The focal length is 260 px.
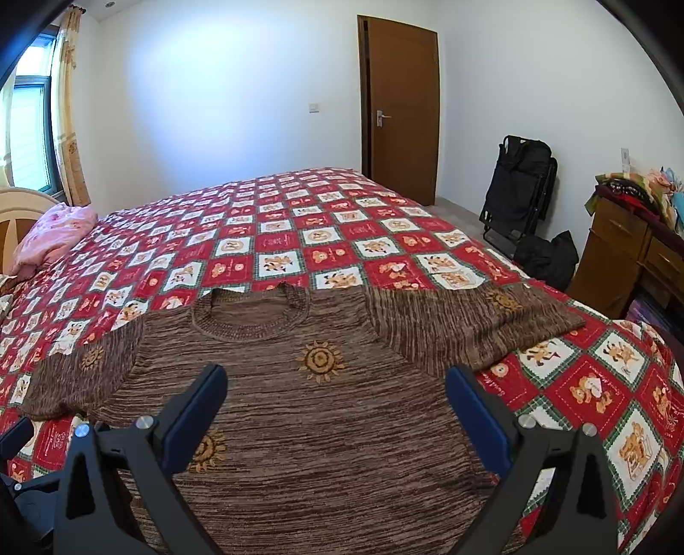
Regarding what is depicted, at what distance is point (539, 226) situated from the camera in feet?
3.729

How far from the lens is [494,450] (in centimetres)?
5.9

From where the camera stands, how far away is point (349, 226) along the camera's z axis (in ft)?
1.640

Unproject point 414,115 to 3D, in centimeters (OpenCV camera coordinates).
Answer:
(58.8, -132.7, 157.6)

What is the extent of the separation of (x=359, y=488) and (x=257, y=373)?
5.38 inches

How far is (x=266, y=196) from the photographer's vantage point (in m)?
0.750

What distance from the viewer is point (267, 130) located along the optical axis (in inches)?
58.39

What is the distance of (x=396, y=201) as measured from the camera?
631 millimetres

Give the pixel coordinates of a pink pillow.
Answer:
(51, 239)

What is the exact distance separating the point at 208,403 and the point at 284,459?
0.111 meters

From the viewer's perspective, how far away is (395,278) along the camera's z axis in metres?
0.346

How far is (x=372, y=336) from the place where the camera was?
25.7cm

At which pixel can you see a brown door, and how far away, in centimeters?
(402,111), 153.9 centimeters

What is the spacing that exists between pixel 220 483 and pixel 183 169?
188.9 centimetres

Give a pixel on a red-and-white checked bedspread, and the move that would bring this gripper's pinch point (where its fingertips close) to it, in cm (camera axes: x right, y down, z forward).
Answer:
(299, 239), offset (-6.5, -13.2, 33.3)

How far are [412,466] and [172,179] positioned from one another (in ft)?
6.477

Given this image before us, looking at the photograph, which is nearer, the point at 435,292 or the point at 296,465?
the point at 296,465

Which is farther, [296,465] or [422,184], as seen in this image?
[422,184]

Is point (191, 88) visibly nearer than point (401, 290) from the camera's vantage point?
No

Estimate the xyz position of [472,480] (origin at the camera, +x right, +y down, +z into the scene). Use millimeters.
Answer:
(94, 128, 127)
